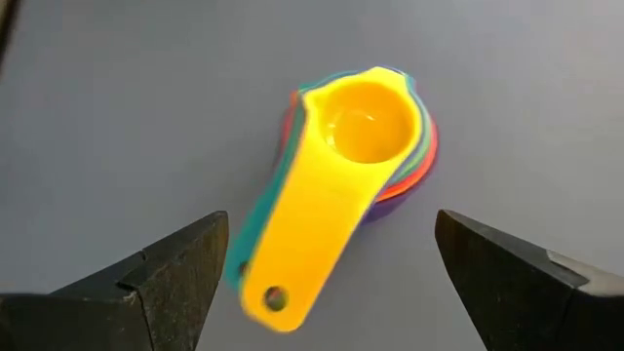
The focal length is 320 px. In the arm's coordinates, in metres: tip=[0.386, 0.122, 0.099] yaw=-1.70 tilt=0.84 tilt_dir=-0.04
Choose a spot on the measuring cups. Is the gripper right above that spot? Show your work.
Measuring cups: at (340, 185)
Going straight down, the gripper lands at: (341, 248)
Error right in the image ≈ 0.000 m
Error up in the image ≈ 0.025 m
Image right, in the arm's axes = (cos(yaw), sin(yaw)) = (cos(-1.70), sin(-1.70)) = (-0.129, -0.992)
Image up, in the arm's axes = (-sin(yaw), cos(yaw)) = (0.992, -0.129)
Move = error right × image right + error up × image up = 0.000 × (-0.129, -0.992) + 0.025 × (0.992, -0.129) = (0.025, -0.003) m
Target = tip + move = (0.386, 0.122) + (0.025, -0.003) = (0.411, 0.119) m
Length of the move = √(0.025² + (-0.003)²) = 0.025 m
Lined up (within 0.02 m)? 0.025 ≥ 0.02, so no
